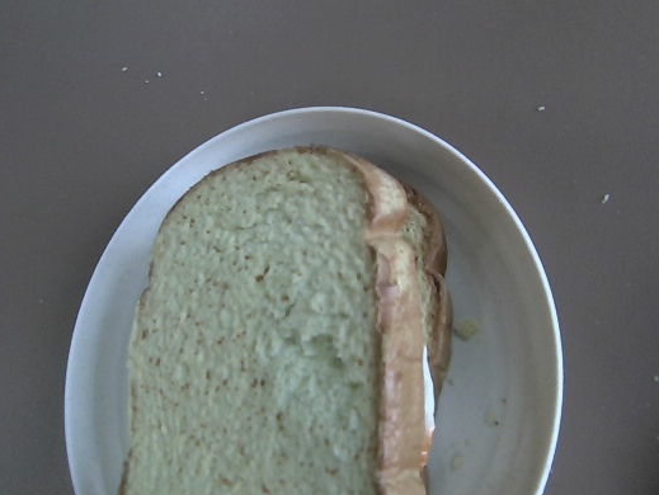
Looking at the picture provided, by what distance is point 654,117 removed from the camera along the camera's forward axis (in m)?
0.21

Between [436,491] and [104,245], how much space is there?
0.20 meters

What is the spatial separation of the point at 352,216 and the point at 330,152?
2.4 centimetres

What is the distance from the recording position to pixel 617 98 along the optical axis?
0.21 meters

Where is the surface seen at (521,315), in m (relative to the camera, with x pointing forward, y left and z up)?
(0.190, -0.062, -0.022)

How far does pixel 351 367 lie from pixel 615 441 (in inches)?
3.57

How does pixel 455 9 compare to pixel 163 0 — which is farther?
pixel 163 0

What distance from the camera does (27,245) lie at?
0.33 metres

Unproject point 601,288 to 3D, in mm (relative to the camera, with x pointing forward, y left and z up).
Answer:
(200, -92, -14)

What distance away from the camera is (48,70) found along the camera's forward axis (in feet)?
1.18

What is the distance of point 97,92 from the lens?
33.6 centimetres

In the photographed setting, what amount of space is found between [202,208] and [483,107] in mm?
118

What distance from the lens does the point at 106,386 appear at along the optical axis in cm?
26.1

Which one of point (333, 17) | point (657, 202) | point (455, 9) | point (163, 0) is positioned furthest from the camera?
point (163, 0)

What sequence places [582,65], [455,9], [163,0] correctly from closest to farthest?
[582,65] < [455,9] < [163,0]

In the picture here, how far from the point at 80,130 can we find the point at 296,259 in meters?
0.21

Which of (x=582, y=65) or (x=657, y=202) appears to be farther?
(x=582, y=65)

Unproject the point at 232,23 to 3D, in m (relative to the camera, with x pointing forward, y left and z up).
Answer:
(0.305, 0.050, 0.117)

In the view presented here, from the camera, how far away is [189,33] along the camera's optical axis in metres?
0.32

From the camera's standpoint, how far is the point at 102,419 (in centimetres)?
25.6

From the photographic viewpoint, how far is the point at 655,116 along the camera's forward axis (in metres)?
0.21

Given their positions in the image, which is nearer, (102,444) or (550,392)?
(550,392)

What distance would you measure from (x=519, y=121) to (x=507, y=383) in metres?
0.10
